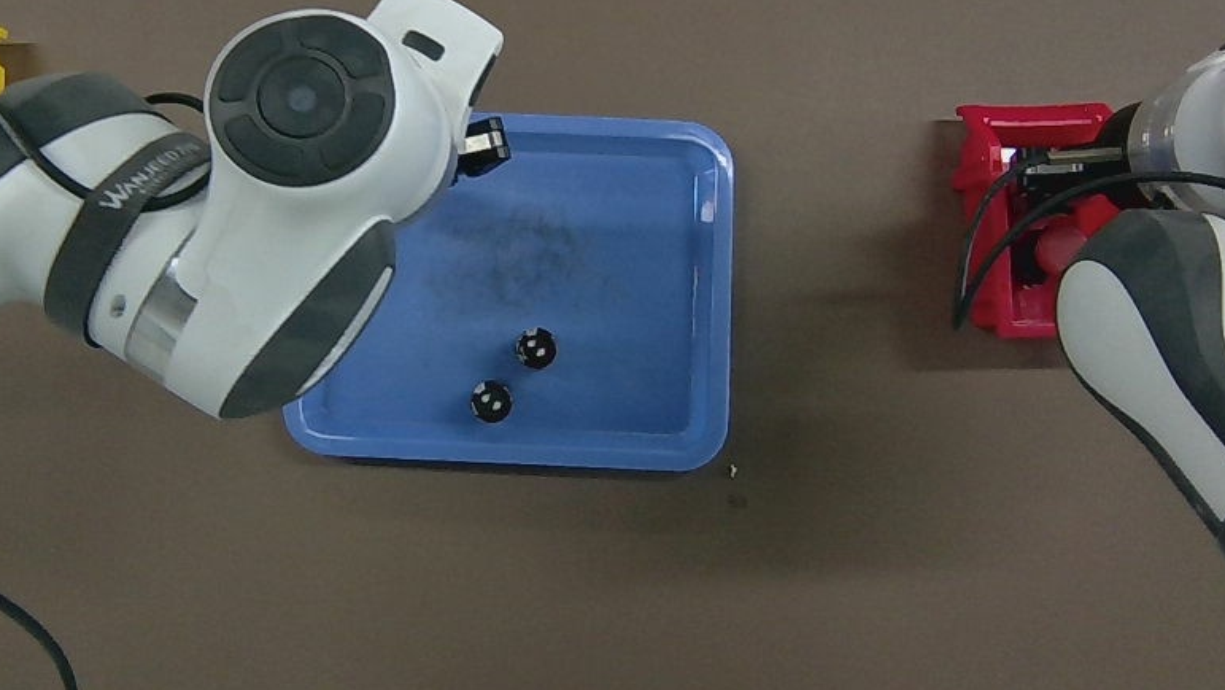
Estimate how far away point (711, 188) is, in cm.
83.8
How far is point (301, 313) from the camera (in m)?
0.437
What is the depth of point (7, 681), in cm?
81.2
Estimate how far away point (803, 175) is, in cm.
86.1
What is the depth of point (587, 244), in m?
0.854
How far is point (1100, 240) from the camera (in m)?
0.510
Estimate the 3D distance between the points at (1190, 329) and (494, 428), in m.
0.475
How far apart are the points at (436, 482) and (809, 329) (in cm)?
31.2
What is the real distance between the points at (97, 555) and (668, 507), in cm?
43.7
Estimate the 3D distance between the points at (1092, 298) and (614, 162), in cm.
41.6
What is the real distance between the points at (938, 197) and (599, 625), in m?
0.421
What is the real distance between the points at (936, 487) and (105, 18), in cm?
75.2
